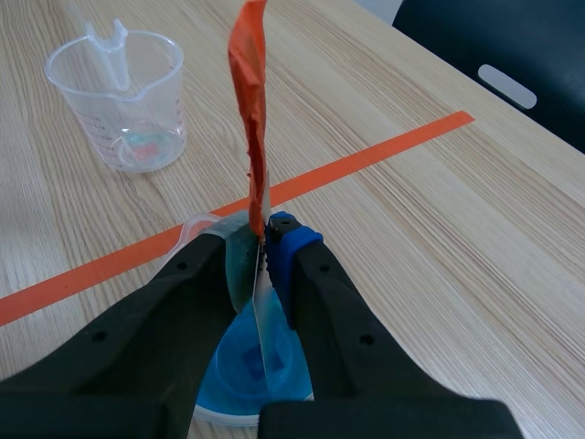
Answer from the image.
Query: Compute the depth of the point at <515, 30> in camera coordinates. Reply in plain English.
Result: Roughly 21.0 inches from the viewpoint.
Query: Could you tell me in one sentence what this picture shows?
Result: A black gripper holds a thin item with an orange top above a blue container on a wood-grain table, with a clear measuring cup and a strip of orange tape nearby.
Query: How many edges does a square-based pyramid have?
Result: A square-based pyramid has eight edges.
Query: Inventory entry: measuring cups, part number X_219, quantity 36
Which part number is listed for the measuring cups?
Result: The part number listed is X_219.
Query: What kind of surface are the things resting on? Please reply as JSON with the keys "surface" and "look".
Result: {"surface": "table", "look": "light wood grain"}
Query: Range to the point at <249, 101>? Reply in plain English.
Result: Roughly 3.3 inches from the viewpoint.
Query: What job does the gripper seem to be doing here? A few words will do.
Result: Holding something over a blue container
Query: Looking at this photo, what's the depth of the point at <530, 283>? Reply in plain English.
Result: It's 11.1 inches away.
